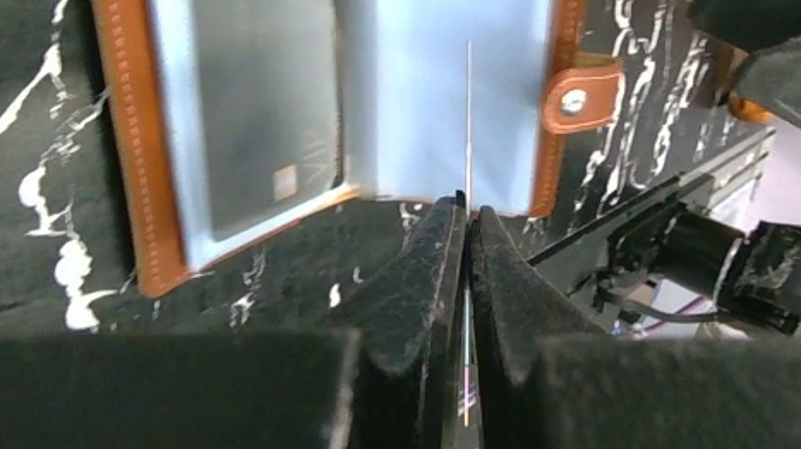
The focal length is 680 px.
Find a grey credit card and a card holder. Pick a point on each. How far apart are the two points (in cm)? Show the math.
Grey credit card: at (264, 5), depth: about 18.9 cm
Card holder: at (287, 52), depth: about 20.0 cm
Offset across the image: about 1.2 cm
Depth offset = 20.0 - 18.9 = 1.1 cm
Distance = sqrt(offset across the image^2 + depth offset^2) = sqrt(1.2^2 + 1.1^2) = 1.6 cm
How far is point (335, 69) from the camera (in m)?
0.218
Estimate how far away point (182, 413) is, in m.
0.031
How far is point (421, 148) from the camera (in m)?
0.237
